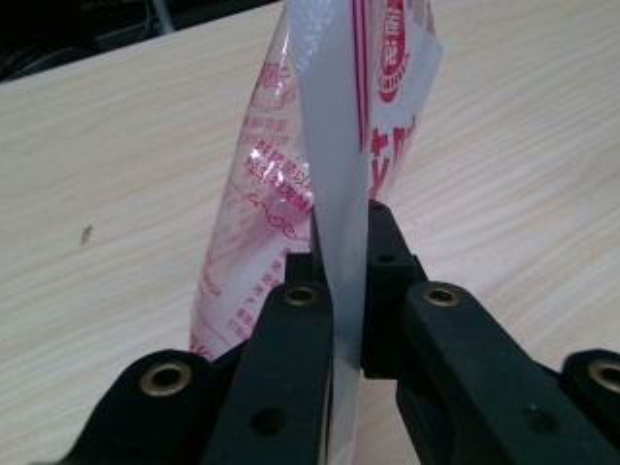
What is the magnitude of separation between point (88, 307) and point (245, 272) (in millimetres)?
137

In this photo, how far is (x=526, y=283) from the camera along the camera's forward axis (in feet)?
0.76

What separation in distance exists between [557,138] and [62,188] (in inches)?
14.01

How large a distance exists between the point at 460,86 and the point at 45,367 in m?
0.35

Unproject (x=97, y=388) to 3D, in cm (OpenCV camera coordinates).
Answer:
(-10.7, 7.9, 21.3)

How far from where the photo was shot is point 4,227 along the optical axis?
0.921 feet

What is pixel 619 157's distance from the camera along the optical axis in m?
0.28

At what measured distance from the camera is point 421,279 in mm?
86

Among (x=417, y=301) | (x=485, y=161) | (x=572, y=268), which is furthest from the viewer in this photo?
(x=485, y=161)

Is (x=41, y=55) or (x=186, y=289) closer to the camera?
(x=186, y=289)

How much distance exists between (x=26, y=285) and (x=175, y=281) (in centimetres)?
9.0

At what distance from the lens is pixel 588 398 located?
5.4 centimetres

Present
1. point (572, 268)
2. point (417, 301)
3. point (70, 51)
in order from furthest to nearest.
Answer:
point (70, 51) > point (572, 268) > point (417, 301)

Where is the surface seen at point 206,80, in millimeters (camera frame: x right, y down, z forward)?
(-90, -133, 368)

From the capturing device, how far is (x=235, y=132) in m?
0.32

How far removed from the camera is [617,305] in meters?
0.22

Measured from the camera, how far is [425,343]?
0.07m

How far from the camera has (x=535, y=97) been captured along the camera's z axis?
0.33 meters

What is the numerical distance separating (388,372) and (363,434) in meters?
0.12

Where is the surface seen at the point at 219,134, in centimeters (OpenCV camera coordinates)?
(-6.9, -7.5, 32.4)

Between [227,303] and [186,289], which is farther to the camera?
[186,289]

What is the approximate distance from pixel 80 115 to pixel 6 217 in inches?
4.28

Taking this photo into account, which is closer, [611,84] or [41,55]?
[611,84]
